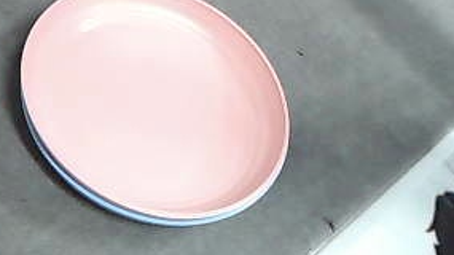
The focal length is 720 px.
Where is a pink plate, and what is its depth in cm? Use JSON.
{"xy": [152, 96], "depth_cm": 54.3}
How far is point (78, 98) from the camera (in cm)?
52.0
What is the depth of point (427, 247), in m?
0.545
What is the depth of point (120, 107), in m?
0.527
